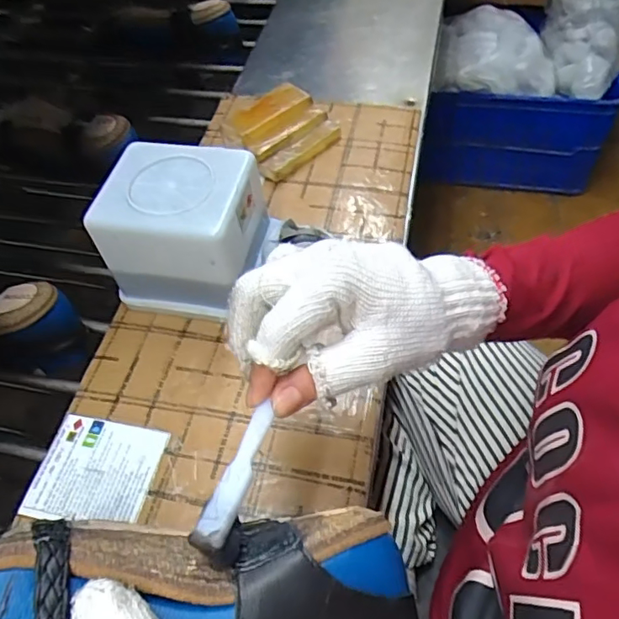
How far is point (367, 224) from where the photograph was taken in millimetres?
510

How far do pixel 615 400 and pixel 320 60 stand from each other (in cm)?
62.6

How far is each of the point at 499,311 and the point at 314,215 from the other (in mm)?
272

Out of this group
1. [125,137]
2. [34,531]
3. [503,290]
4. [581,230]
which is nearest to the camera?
[34,531]

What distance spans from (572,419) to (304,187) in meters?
0.381

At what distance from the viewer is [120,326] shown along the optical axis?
460 millimetres

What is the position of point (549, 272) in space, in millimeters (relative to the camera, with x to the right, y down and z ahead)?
(140, -22, 315)

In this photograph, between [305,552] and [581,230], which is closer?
[305,552]

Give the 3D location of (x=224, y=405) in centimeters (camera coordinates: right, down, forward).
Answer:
(-6.4, 7.3, 40.7)

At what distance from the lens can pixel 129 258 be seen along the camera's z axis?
16.06 inches

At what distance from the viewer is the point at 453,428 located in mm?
497

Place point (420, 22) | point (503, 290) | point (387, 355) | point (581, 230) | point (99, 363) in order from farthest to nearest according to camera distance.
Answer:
point (420, 22) > point (99, 363) > point (581, 230) > point (503, 290) > point (387, 355)

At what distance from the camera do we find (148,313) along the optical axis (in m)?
0.462

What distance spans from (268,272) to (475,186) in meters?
1.488

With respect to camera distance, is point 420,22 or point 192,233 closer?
point 192,233

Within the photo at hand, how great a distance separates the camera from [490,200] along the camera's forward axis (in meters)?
1.658

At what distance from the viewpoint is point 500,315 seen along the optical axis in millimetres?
293

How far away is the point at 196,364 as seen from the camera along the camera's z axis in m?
0.429

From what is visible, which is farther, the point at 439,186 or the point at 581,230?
the point at 439,186

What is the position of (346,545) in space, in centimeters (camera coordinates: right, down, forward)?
(1.6, 9.8, 22.5)

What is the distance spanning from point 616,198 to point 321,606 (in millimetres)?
1812

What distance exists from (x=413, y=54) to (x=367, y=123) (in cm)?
17.0

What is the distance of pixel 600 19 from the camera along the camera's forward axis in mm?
1383
